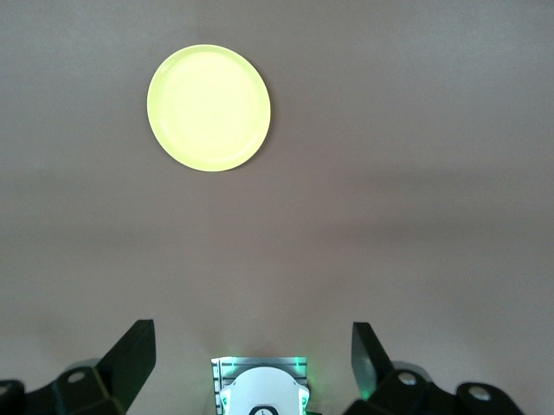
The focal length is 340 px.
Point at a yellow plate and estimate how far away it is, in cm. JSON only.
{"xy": [209, 108], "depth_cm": 51.3}
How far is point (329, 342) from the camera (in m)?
0.658
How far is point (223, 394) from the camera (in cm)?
68.1
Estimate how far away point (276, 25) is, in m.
0.479
